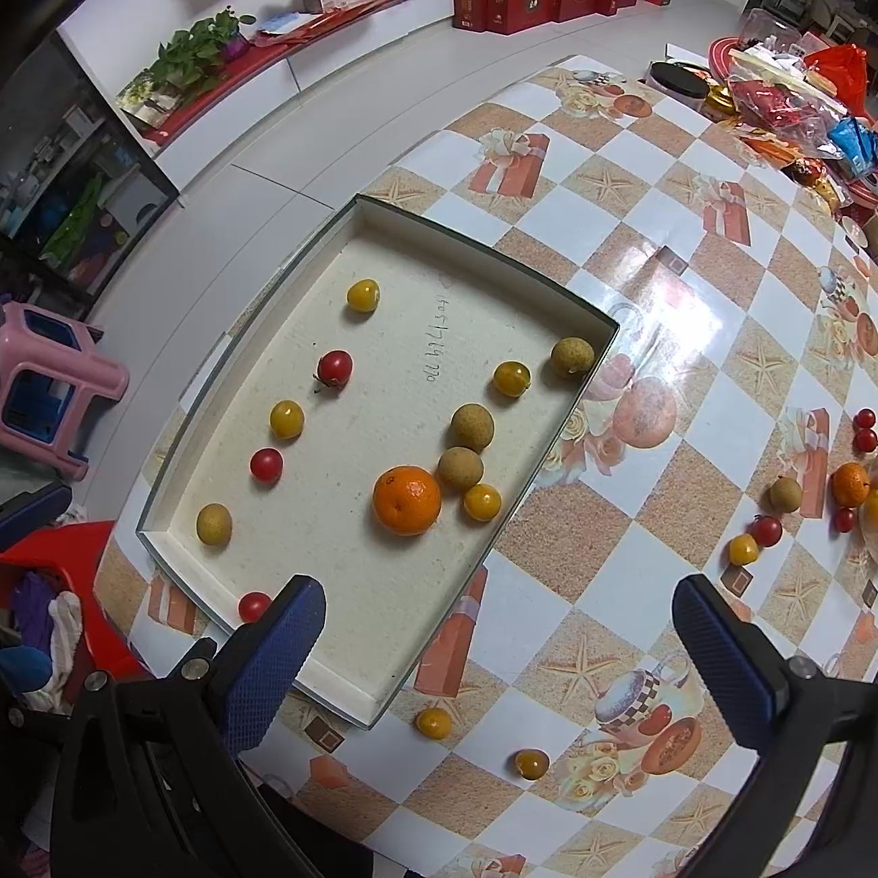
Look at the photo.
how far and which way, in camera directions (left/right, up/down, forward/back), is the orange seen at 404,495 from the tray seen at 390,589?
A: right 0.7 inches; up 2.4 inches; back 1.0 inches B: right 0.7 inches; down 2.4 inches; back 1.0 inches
A: right 0.7 inches; up 2.4 inches; back 1.0 inches

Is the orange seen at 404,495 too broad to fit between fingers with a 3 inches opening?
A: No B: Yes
A: No

